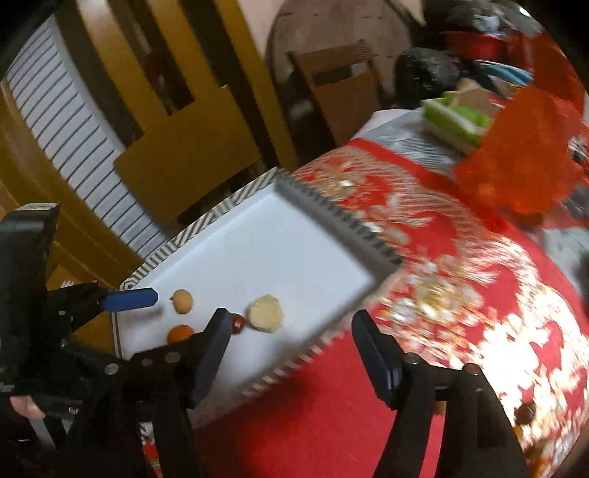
<question>Could you estimate how much farther the point at x=162, y=227 is from the camera than the point at x=308, y=292 (cm)?</question>
<answer>45.3 centimetres farther.</answer>
<question>What depth would a depth sensor at the camera report for the point at x=266, y=271 (cm)?</question>
<answer>25.4 centimetres from the camera.</answer>
<question>Work out how far the point at x=333, y=317 is from the point at x=116, y=146. Report lengths in cm.</question>
<answer>Straight line: 68.2 centimetres.</answer>
<question>From the point at x=308, y=292, how far is the point at x=266, y=271 (cm)?</question>
<answer>My estimate is 5.7 centimetres.</answer>
<question>At what distance from the camera does the point at x=326, y=80 appear (cm)?</question>
<answer>Somewhere near 59.4 centimetres.</answer>
<question>I'm checking: the point at x=292, y=197 further than 39 centimetres from the camera?</question>
<answer>No</answer>
